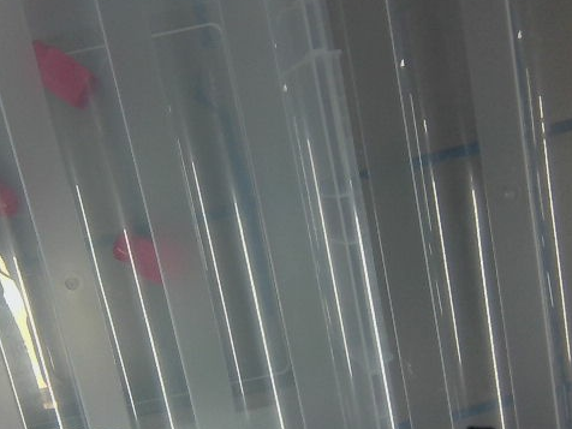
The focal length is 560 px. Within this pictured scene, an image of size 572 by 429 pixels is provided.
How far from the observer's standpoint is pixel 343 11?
0.473 m

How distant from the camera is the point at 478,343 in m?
0.518

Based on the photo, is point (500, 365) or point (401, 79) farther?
point (500, 365)

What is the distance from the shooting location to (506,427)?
1.743ft

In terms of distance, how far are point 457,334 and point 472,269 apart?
62mm

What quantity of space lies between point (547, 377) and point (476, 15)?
0.336 meters

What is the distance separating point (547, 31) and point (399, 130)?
15.0 centimetres

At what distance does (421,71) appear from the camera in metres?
0.485

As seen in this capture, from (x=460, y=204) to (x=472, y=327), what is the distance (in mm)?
114

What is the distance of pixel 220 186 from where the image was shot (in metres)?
0.473

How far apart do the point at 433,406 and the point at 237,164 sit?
11.41 inches

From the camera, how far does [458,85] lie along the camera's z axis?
0.490 metres

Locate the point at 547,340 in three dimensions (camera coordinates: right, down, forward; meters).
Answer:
(0.243, 0.118, 0.525)

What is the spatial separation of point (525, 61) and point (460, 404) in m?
0.313

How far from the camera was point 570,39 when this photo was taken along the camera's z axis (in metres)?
0.495

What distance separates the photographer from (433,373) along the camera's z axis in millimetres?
517

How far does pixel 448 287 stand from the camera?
0.509 m

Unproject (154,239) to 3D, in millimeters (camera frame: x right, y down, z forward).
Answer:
(-113, 22, 472)

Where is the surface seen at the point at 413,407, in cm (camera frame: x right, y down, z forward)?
(11.9, 18.1, 51.9)

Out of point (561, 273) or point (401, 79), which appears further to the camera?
point (561, 273)
